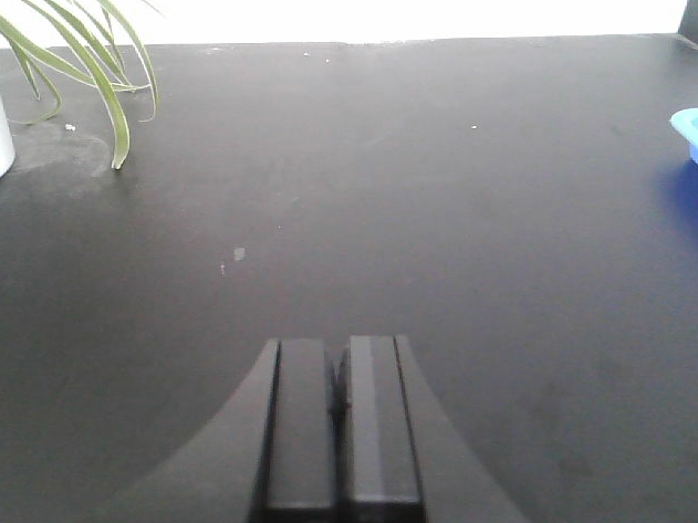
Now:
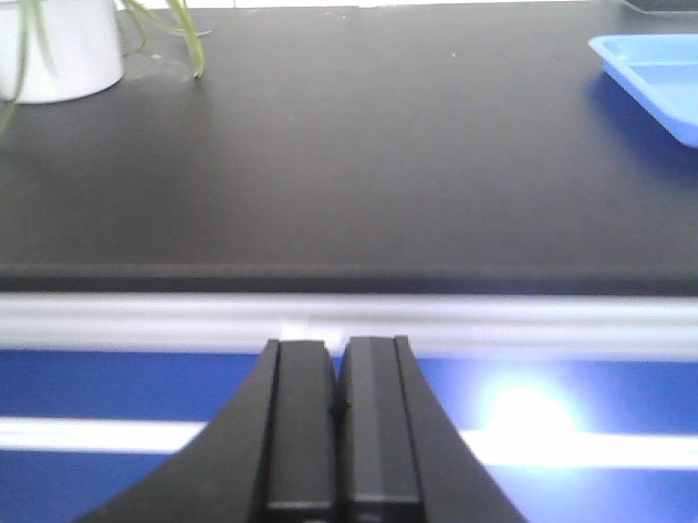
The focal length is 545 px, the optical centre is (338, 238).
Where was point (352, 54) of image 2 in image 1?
[336, 123]
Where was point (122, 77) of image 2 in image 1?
[9, 169]
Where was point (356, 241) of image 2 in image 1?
out of view
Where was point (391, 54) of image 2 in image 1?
[389, 124]
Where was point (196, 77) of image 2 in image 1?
[116, 169]
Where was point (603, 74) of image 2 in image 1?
[689, 163]
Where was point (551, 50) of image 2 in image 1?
[606, 118]
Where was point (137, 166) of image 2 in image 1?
out of view
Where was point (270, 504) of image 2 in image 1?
on the gripper
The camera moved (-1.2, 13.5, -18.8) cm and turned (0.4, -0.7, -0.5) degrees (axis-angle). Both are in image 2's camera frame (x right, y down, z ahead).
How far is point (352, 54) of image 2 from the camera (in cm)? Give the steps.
Match in image 1: (336, 123)
Lens distortion: small
Without the rotation = (336, 123) rotated by (-0.4, 0.7, 0.5) degrees = (344, 127)
Shift in y = 127 - 54 = 73 px
Pixels from centre = 127 - 238 = -111 px
Depth = (focal length * move down - pixels from centre * move ahead) / shift = (545 * 13.5 - (-111) * (-18.8)) / 73 = (7357.5 - 2086.8) / 73 = 5270.7 / 73 = 72.2 cm
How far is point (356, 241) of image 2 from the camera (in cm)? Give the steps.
Match in image 1: out of view, so can't triangulate
Depth ~ 37.9 cm
